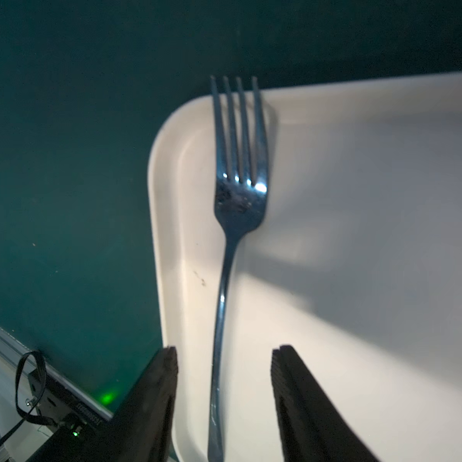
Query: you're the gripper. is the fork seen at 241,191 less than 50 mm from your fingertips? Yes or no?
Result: No.
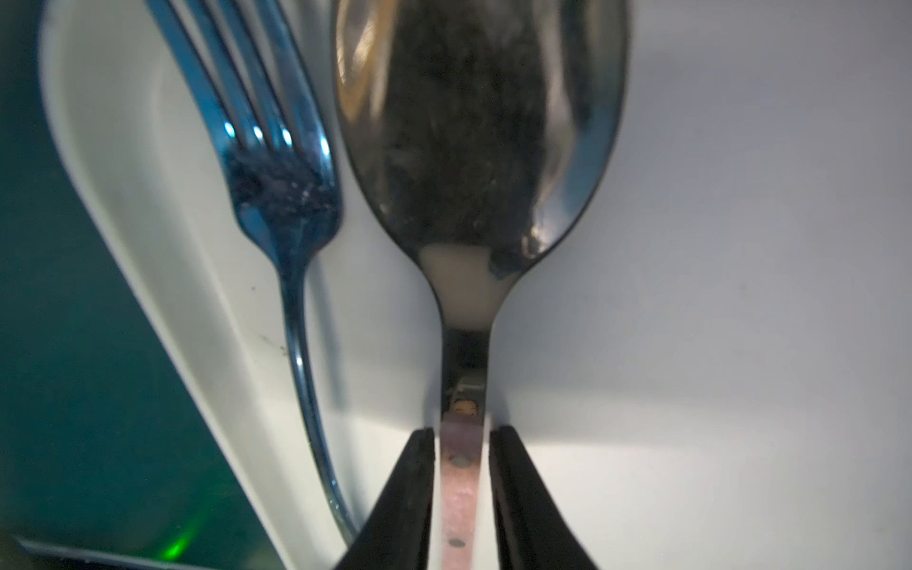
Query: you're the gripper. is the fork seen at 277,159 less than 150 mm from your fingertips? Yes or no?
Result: Yes.
